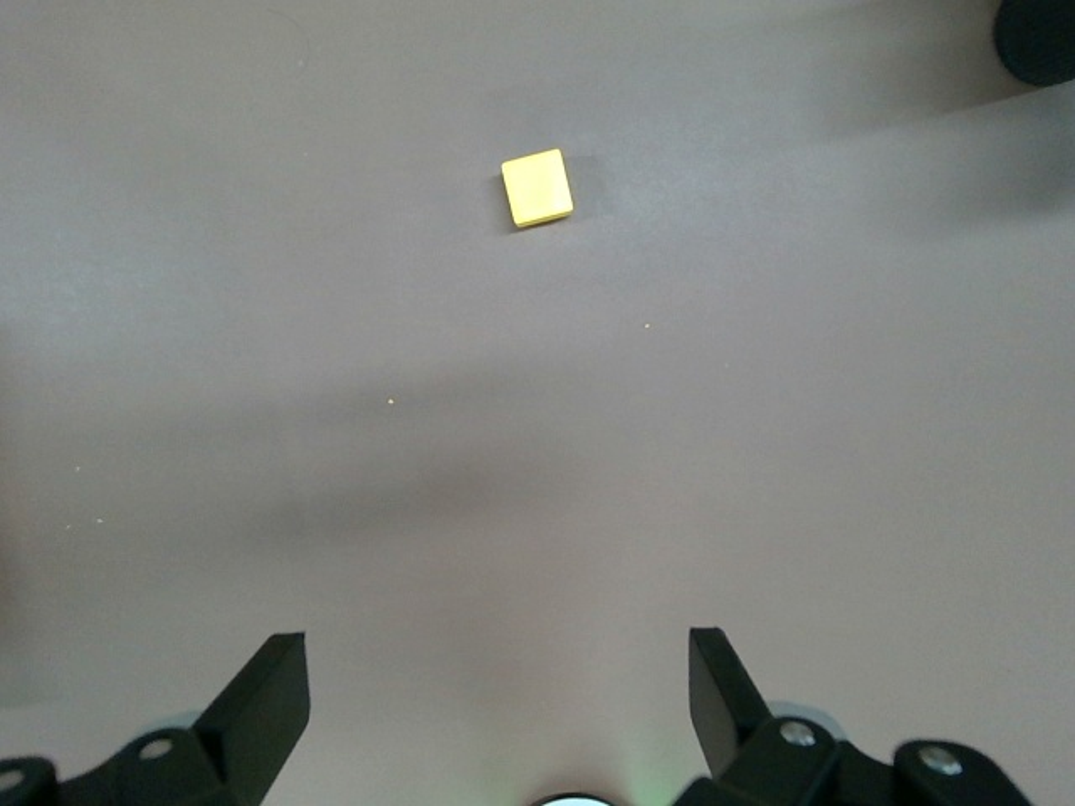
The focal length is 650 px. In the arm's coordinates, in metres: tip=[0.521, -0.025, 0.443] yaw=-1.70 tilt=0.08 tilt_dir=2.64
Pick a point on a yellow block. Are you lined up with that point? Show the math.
Yellow block: pixel (534, 180)
Spot straight below the gripper: (538, 380)
Offset right in the picture ≈ 0.001 m
Offset up in the picture ≈ 0.170 m
Picture right, in the arm's axes = (cos(yaw), sin(yaw)) = (cos(-1.70), sin(-1.70)) = (-0.129, -0.992)
Picture up, in the arm's axes = (-sin(yaw), cos(yaw)) = (0.992, -0.129)
Move = offset right × picture right + offset up × picture up = 0.001 × (-0.129, -0.992) + 0.170 × (0.992, -0.129) = (0.169, -0.023) m
Target = tip + move = (0.521, -0.025) + (0.169, -0.023) = (0.690, -0.048) m
Length of the move = √(0.169² + (-0.023)²) = 0.171 m
Lined up (within 0.02 m)? 0.171 ≥ 0.02, so no
